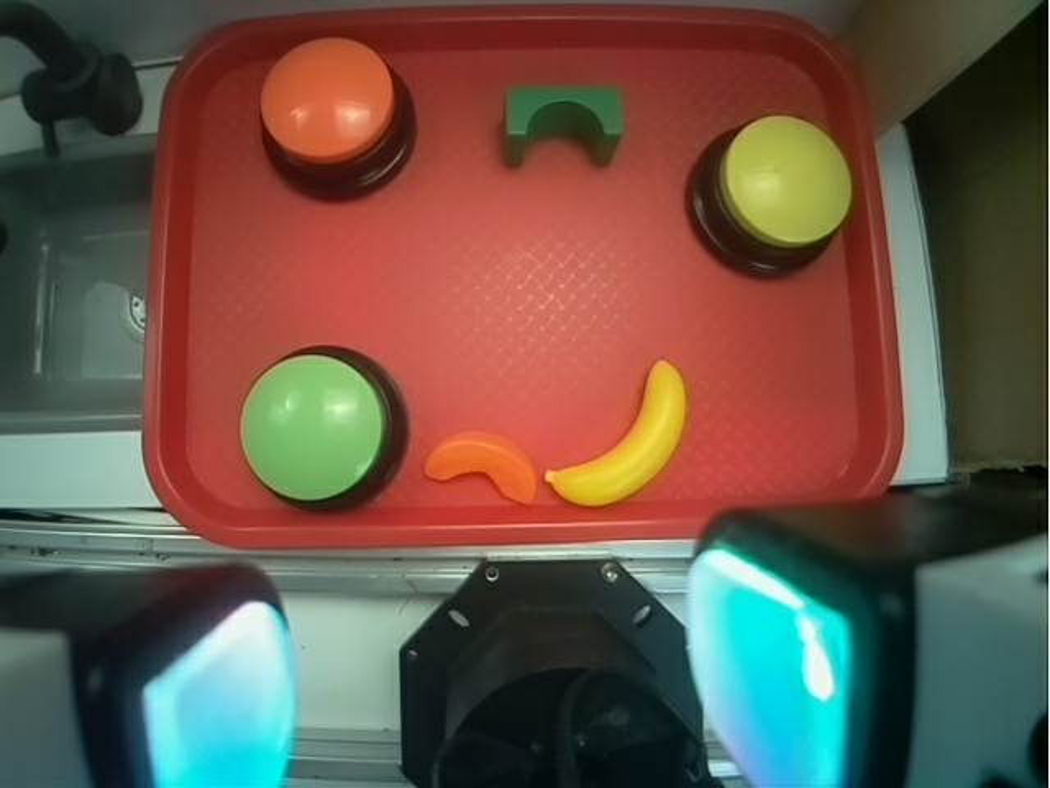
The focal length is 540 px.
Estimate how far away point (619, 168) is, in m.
0.300
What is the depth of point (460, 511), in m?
0.281
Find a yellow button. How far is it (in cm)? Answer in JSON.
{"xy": [785, 173], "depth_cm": 26.6}
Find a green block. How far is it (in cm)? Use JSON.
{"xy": [584, 114], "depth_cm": 28.0}
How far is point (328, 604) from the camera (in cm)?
28.0
